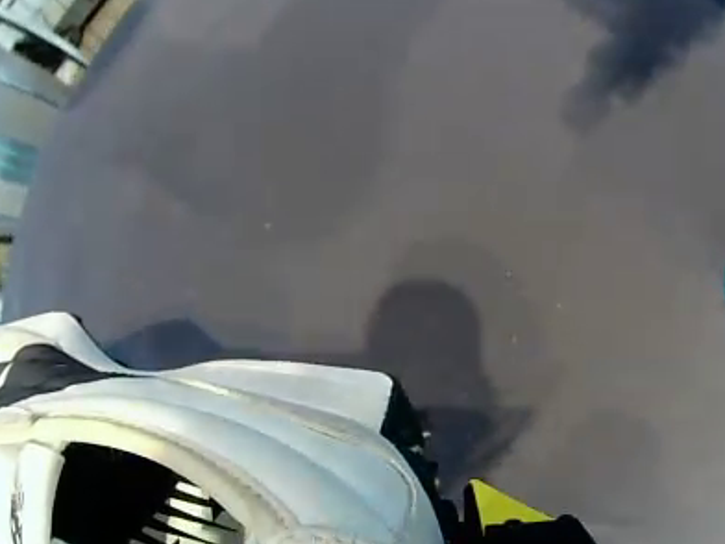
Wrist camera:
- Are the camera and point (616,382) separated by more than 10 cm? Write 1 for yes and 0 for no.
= 1
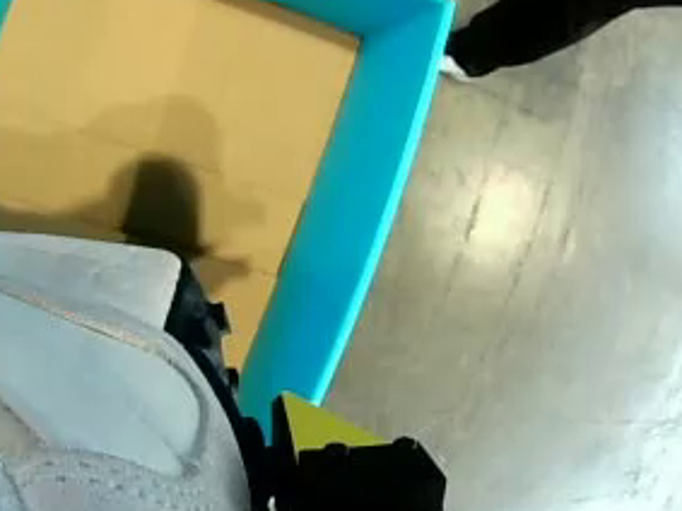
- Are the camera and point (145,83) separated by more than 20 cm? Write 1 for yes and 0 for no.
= 1
